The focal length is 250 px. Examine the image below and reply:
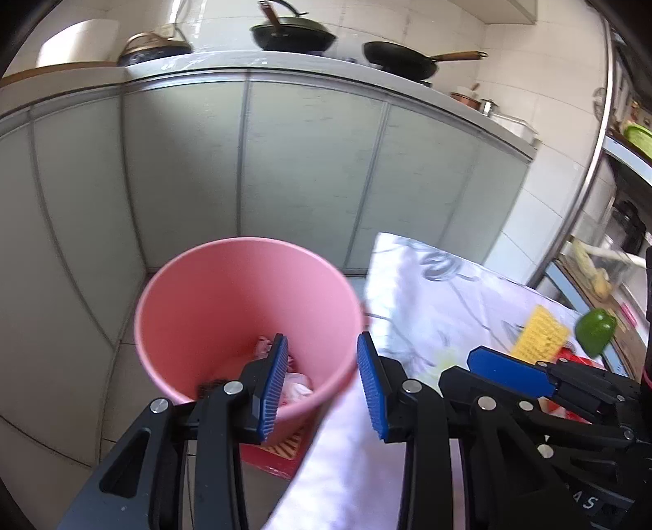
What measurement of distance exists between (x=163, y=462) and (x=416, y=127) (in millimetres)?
860

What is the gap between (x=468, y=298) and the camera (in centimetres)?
31.3

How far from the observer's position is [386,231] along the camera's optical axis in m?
0.91

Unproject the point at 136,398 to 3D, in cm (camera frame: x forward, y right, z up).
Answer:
(47.6, -52.1, -35.9)

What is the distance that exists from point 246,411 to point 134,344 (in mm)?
804

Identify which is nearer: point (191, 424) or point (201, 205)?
point (191, 424)

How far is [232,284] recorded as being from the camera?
32.4 cm

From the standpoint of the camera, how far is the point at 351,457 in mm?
135

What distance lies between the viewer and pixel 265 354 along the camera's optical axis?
14.53 inches

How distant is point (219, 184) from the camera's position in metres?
0.68

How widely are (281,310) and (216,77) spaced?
24.02 inches

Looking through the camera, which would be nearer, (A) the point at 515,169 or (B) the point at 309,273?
(B) the point at 309,273

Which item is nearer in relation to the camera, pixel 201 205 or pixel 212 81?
pixel 212 81

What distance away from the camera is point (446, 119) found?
66.3cm

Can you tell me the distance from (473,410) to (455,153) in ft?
2.99

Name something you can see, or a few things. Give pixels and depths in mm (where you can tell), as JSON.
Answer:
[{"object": "red carton", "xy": [276, 457], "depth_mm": 292}, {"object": "green pepper", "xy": [595, 331]}, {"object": "pink bucket", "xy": [228, 294], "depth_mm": 327}]

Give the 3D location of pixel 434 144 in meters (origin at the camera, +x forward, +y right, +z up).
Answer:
(0.715, 0.358, 0.404)

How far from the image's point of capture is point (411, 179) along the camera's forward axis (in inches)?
31.17
